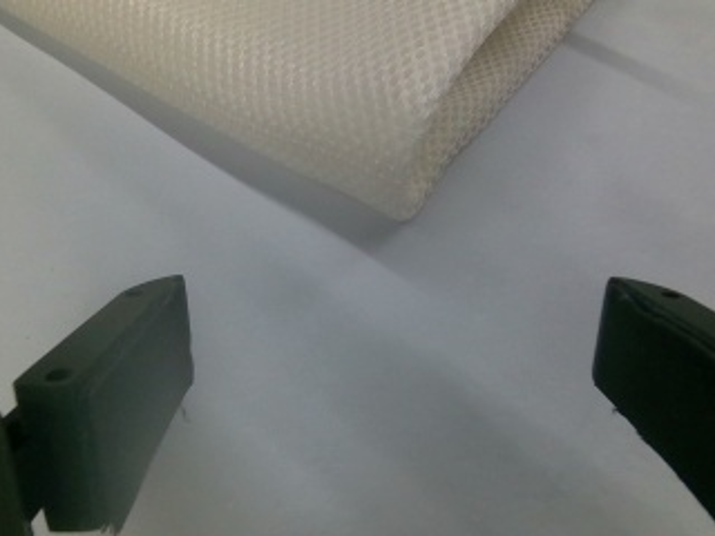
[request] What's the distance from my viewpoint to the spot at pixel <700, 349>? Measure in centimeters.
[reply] 7.1 cm.
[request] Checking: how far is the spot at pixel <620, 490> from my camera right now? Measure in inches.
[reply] 5.2 in.
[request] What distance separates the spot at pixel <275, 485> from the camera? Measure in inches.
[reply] 5.2 in.
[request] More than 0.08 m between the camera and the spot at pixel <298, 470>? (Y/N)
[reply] Y.
